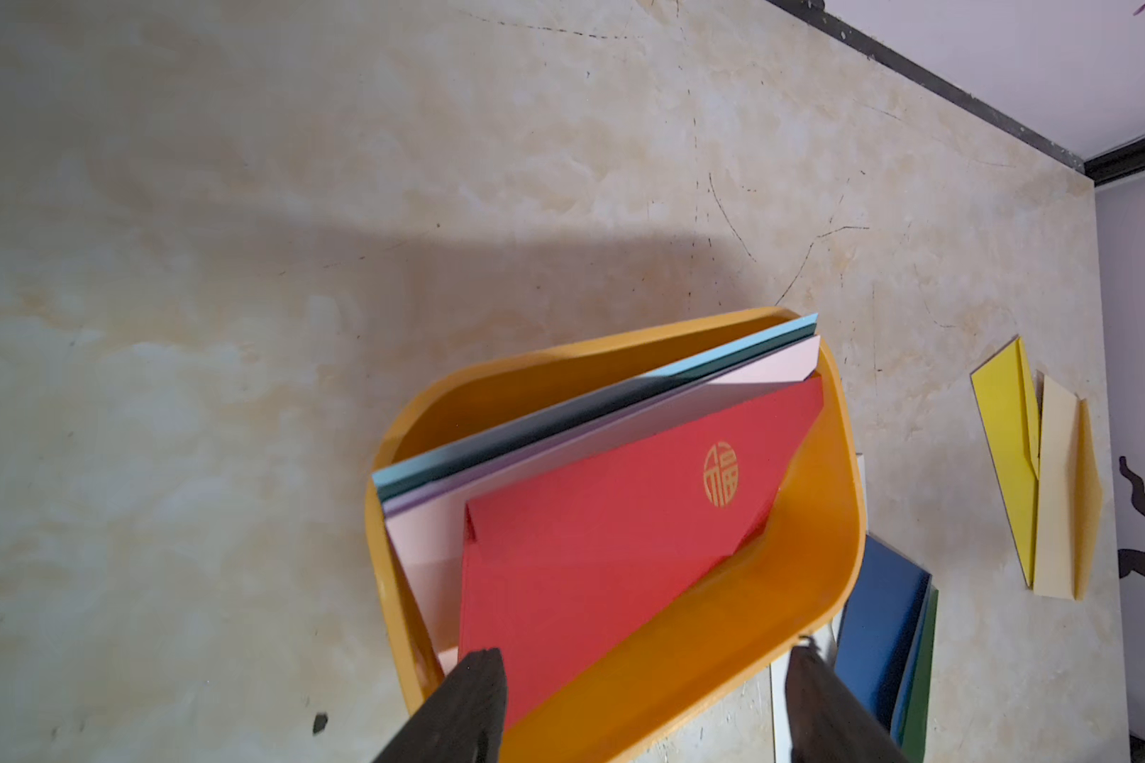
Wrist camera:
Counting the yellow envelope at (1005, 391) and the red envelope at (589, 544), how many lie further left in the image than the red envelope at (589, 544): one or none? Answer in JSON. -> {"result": "none"}
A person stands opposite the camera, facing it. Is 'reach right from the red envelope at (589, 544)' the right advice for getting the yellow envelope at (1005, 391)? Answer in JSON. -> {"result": "no"}
